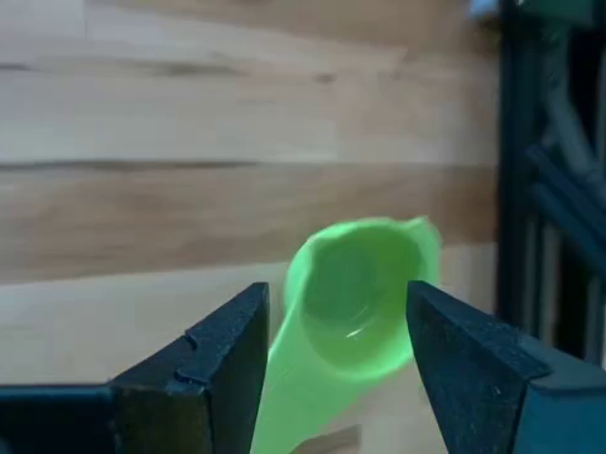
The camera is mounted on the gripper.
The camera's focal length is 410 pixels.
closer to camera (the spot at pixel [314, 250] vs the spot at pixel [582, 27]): The spot at pixel [314, 250]
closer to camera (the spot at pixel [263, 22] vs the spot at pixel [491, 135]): The spot at pixel [263, 22]
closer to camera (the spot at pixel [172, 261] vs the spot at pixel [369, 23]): The spot at pixel [172, 261]
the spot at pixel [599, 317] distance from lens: 25 cm
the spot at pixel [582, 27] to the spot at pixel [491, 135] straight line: 7 cm
